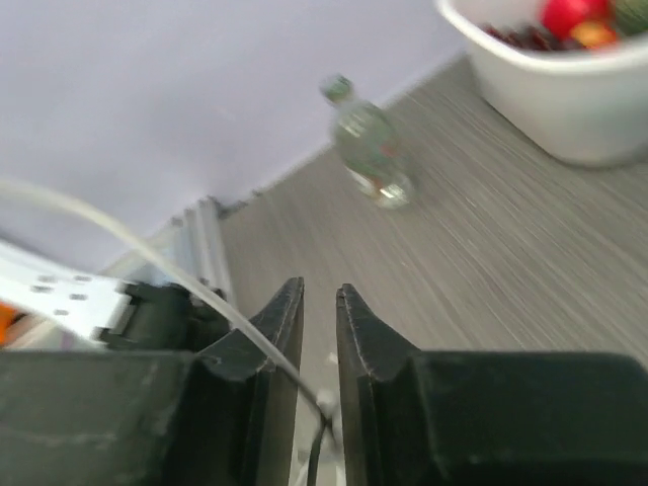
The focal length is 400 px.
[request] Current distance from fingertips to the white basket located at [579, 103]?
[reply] 0.305 m
